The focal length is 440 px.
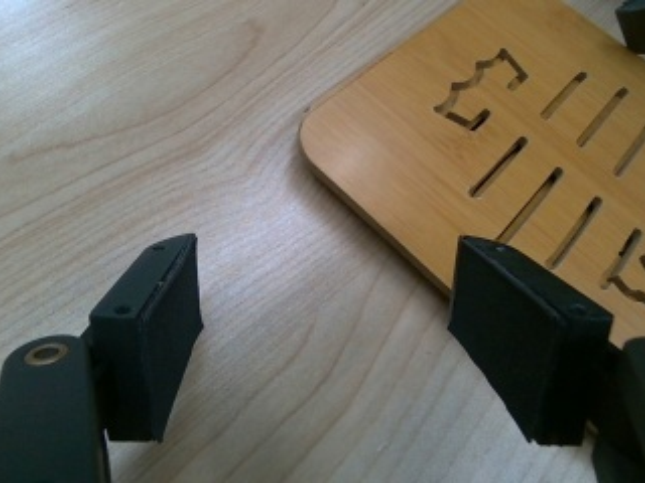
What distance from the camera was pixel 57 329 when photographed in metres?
0.11

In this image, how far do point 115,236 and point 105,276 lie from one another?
1.2 centimetres

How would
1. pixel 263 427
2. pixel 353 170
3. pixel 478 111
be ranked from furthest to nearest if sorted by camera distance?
pixel 478 111
pixel 353 170
pixel 263 427

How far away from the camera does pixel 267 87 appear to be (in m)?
0.15

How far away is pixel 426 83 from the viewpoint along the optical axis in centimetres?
15.7

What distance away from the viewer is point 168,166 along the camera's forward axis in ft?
0.43

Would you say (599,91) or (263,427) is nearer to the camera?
(263,427)

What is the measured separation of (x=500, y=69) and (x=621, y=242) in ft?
0.24

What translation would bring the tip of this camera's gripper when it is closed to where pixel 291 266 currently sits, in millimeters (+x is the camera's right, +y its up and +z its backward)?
(-10, 0, -13)

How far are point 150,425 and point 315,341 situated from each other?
2.31 inches

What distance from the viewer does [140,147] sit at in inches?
5.20

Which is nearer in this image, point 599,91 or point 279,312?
point 279,312

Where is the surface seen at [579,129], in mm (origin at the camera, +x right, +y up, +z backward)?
(92, 40, -164)

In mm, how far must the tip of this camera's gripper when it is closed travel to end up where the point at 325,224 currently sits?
25

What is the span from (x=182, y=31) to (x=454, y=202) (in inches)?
4.43

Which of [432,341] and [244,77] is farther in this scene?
[244,77]

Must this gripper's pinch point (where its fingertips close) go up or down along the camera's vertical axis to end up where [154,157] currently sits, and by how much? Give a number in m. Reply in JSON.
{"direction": "up", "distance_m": 0.033}

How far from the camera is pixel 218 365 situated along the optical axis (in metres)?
0.11

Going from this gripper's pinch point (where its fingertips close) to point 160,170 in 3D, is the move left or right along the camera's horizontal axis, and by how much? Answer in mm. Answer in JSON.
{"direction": "left", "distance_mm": 50}

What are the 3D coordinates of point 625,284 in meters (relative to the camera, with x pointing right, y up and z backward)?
(0.092, -0.013, -0.140)

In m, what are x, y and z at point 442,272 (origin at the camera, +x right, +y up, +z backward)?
(0.034, -0.009, -0.129)

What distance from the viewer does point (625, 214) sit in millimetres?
152

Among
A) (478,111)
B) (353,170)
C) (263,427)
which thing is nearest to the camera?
(263,427)

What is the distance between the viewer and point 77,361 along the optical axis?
0.06 m

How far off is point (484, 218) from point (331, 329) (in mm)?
59

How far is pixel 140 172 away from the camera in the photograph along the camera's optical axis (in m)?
0.13

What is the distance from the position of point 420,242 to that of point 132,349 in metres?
0.09
